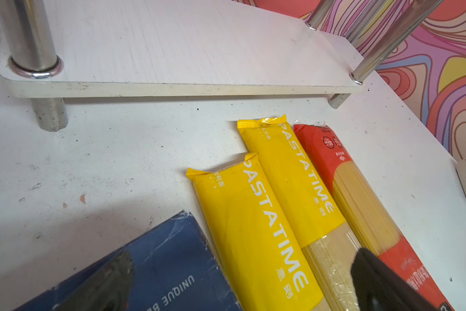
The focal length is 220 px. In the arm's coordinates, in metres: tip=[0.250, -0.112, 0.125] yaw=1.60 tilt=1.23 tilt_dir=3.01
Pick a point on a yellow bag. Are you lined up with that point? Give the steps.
Yellow bag: pixel (264, 263)
Where the gripper would land, going straight down: (205, 286)
Error right in the image: about 0.064 m
Error up in the image: about 0.027 m
Image right, in the arm's axes = (cos(yaw), sin(yaw)) = (cos(1.60), sin(1.60)) = (-0.029, 1.000)
Image up, in the arm's axes = (-sin(yaw), cos(yaw)) = (-1.000, -0.029)
Move = error right * image right + error up * image up = 0.064 * (-0.029, 1.000) + 0.027 * (-1.000, -0.029) = (-0.029, 0.063) m
Target = tip + move = (0.250, -0.112) + (-0.029, 0.063) = (0.221, -0.049) m
Distance to move = sqrt((-0.029)^2 + 0.063^2) = 0.069 m
Lined up (within 0.02 m)? 0.069 >= 0.02, so no
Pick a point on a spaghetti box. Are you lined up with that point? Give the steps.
Spaghetti box: pixel (183, 303)
Where the gripper would land, going straight down: (205, 286)
Error right in the image: about -0.011 m
Error up in the image: about -0.008 m
Image right, in the arm's axes = (cos(yaw), sin(yaw)) = (cos(1.60), sin(1.60)) = (-0.029, 1.000)
Image up, in the arm's axes = (-sin(yaw), cos(yaw)) = (-1.000, -0.029)
Move = error right * image right + error up * image up = -0.011 * (-0.029, 1.000) + (-0.008) * (-1.000, -0.029) = (0.008, -0.011) m
Target = tip + move = (0.250, -0.112) + (0.008, -0.011) = (0.258, -0.123) m
Distance to move = sqrt(0.008^2 + (-0.011)^2) = 0.014 m
Lined up (within 0.02 m)? 0.014 < 0.02, so yes
